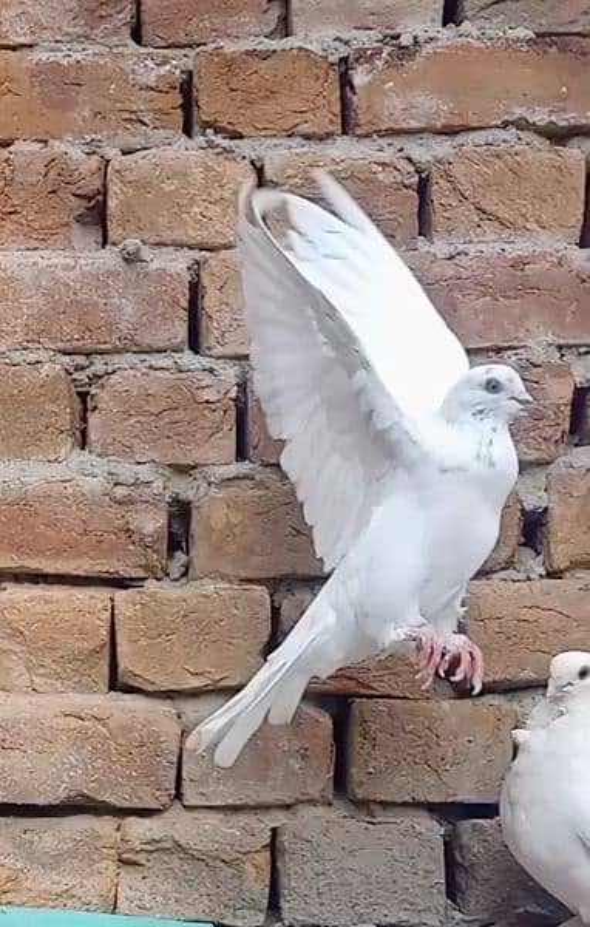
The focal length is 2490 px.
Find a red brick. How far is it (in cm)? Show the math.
Location: (428, 750)
Endpoints: (348, 754), (512, 747)
Size in the image = √((512 − 348)² + (754 − 747)²) = 164 px
Physical size ≈ 11.7 cm
Distance = focal length × physical size ÷ size in the image = 2490 × 11.7 ÷ 164 = 177.6 cm
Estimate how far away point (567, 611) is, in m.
1.79
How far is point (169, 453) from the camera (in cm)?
179.4
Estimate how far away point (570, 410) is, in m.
1.82
